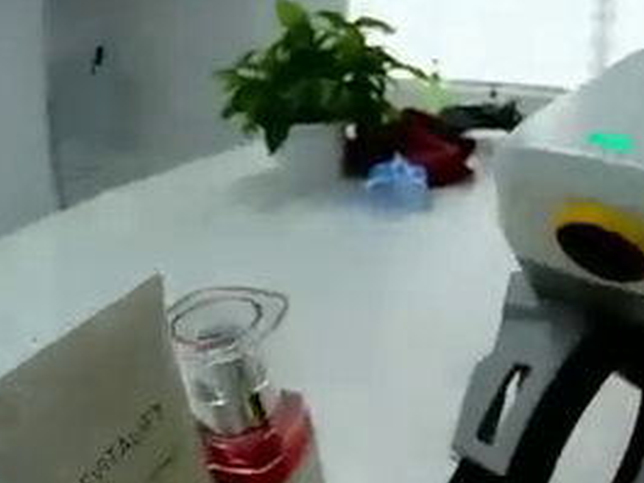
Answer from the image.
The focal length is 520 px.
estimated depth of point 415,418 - 336 millimetres
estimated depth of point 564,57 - 1927 millimetres
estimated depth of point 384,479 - 285 millimetres
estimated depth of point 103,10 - 2646 millimetres
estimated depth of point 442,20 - 2095 millimetres
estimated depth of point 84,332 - 96 millimetres
